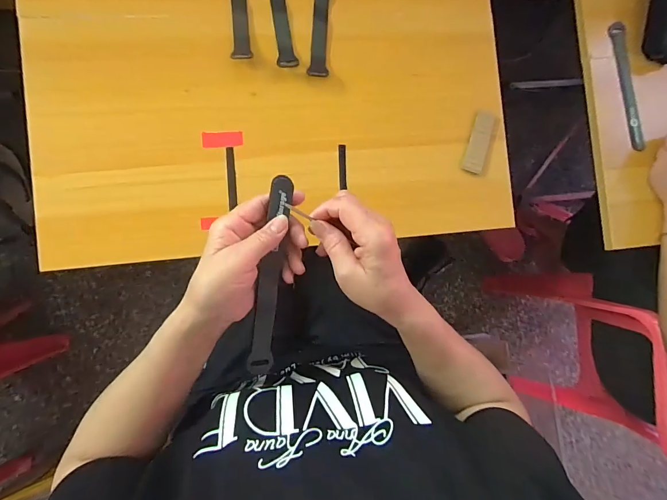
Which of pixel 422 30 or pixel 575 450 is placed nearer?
pixel 422 30

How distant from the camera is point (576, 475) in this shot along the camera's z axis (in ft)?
3.893

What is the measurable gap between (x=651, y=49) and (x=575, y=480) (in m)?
1.273

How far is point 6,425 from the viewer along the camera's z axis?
938 mm

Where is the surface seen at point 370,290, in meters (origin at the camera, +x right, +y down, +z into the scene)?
(0.032, 0.035, 0.314)

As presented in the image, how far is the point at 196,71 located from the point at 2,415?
41.96 inches

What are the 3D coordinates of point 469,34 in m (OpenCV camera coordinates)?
(0.183, -0.290, 0.488)

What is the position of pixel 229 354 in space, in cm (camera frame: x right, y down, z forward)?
(-14.2, 14.2, 49.3)

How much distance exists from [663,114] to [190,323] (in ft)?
2.598

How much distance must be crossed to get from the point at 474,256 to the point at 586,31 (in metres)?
0.626

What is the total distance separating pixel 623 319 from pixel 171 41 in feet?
2.781

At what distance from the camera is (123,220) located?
1.423ft

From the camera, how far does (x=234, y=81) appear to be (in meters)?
0.449

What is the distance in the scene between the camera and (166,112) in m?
0.437

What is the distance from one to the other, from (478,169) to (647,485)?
143.1 cm

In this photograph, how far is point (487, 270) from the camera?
109.5 centimetres

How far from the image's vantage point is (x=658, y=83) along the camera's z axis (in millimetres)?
608

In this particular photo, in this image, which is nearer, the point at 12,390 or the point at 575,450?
the point at 12,390

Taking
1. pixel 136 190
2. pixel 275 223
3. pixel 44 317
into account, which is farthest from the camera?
pixel 44 317

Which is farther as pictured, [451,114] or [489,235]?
[489,235]

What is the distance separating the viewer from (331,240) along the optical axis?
1.075ft

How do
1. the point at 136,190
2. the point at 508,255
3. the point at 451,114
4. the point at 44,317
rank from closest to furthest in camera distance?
the point at 136,190, the point at 451,114, the point at 44,317, the point at 508,255

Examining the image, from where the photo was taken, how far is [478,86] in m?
0.491
